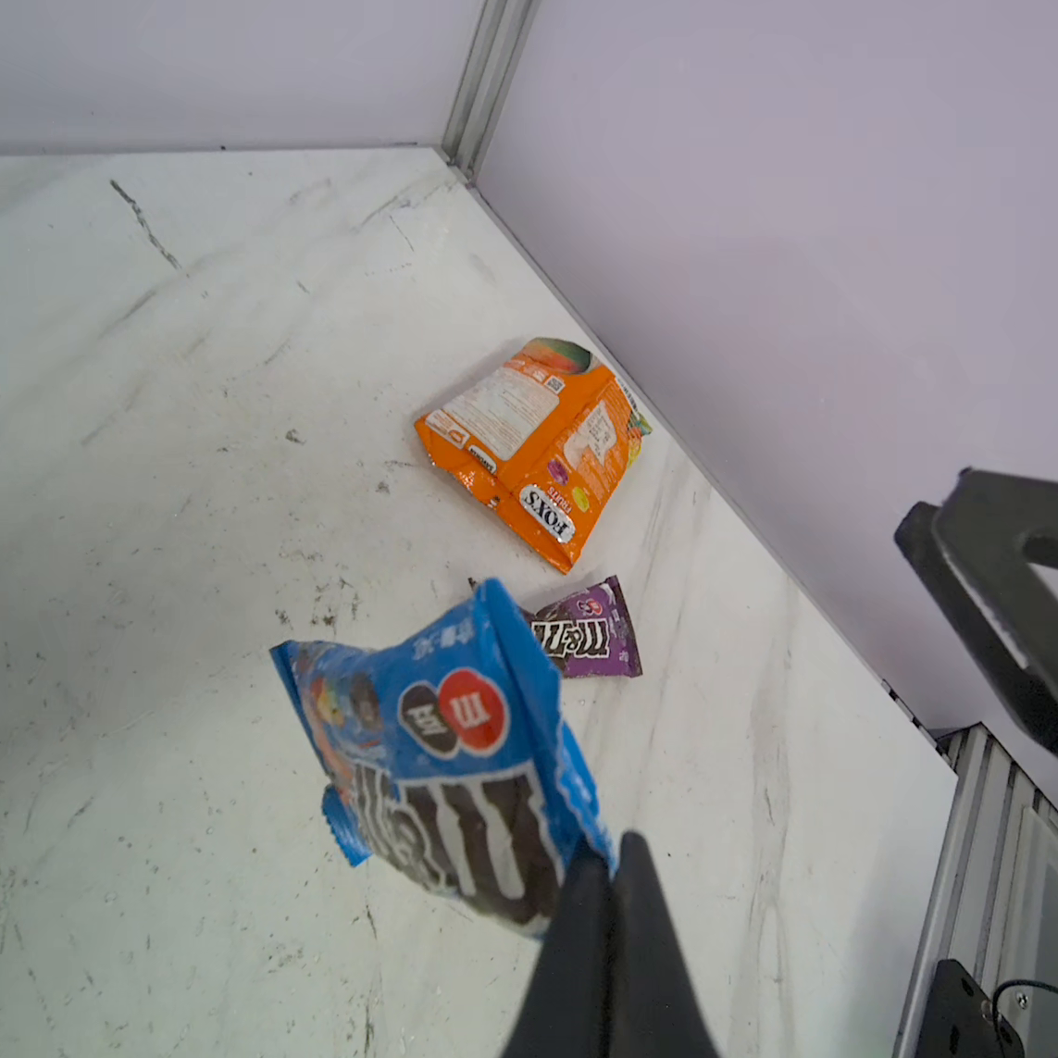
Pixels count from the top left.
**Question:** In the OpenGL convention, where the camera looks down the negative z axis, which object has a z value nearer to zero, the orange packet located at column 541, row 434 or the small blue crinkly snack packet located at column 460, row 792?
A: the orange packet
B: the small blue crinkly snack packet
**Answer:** B: the small blue crinkly snack packet

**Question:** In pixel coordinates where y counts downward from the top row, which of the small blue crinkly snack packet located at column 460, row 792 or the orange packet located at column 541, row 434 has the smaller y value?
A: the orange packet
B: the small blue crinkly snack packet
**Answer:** A: the orange packet

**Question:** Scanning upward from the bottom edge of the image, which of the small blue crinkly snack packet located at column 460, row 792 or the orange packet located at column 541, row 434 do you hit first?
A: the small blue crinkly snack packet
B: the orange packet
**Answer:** A: the small blue crinkly snack packet

